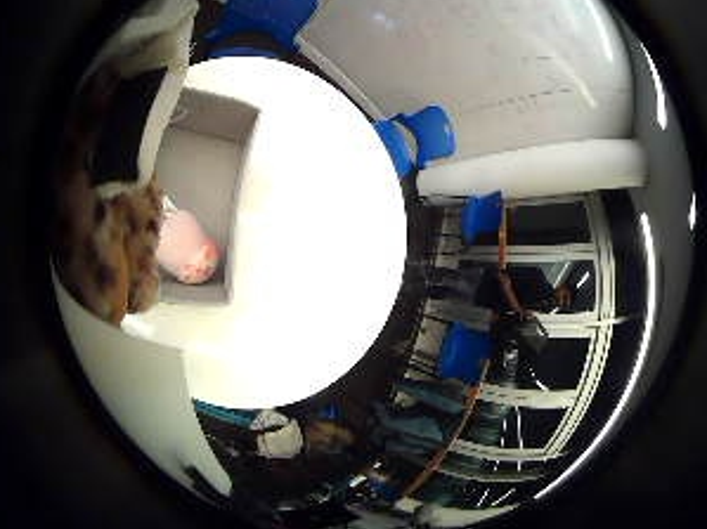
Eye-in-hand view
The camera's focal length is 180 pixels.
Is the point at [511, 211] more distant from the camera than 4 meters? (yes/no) no
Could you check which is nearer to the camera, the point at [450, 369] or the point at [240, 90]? the point at [240, 90]
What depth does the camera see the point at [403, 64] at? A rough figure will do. 0.9 meters
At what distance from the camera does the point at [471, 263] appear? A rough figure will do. 2.5 meters
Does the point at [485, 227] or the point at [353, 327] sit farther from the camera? the point at [485, 227]
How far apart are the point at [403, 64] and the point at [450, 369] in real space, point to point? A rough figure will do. 2.7 meters
